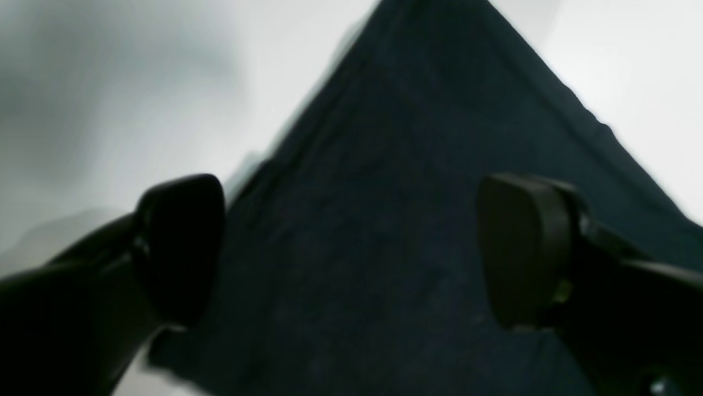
Operator: Work out how far the surface at column 352, row 21 is from the camera's viewpoint. (Unit: centimeters) Number only.
Robot: 23.8
Operator: Need depth of the surface at column 23, row 101 from the camera. (Unit: centimeters) Number only.
Robot: 16.2
Operator: Which of these two is further from the camera: the surface at column 433, row 180, the surface at column 266, row 219?
Robot: surface at column 433, row 180
Operator: How far does the surface at column 243, row 38 sit from the surface at column 433, row 180 in centimeters? Number only.
Robot: 14.2
Operator: Please give distance of the surface at column 185, row 167 from the surface at column 266, row 219. (Unit: centimeters) Number only.
Robot: 4.7
Operator: What is the distance between the camera and the surface at column 185, row 167 in centimeters? Number only.
Robot: 18.2
